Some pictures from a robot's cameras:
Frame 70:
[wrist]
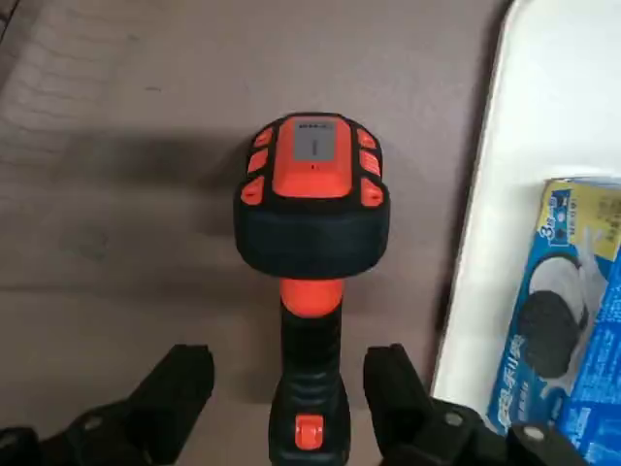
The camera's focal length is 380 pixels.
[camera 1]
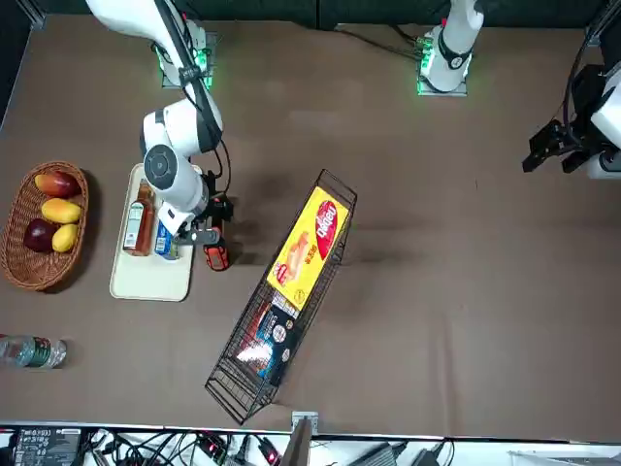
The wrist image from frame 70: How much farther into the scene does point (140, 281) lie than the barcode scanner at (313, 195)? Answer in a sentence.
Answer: The gap is 0.100 metres.
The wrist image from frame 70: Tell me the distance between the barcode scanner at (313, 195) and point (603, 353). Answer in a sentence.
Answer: I get 0.177 metres.
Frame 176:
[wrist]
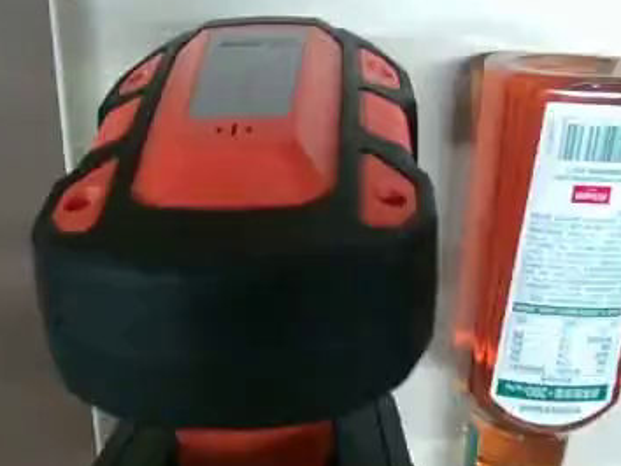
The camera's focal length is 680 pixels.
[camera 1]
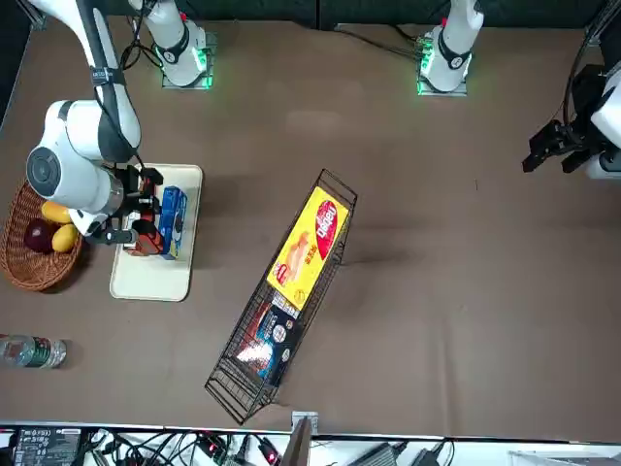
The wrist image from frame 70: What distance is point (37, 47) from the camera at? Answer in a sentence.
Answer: It's 0.217 metres away.
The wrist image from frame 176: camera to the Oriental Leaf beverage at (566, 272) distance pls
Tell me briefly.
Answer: 0.225 metres from the camera.
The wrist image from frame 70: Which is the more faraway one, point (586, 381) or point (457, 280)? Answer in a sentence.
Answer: Point (457, 280) is the more distant one.
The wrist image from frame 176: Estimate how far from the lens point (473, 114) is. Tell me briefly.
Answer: About 0.265 metres.
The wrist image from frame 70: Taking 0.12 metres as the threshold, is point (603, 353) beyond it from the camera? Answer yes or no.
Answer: Yes.
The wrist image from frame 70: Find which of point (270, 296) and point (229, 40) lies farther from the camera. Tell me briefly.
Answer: Point (270, 296).
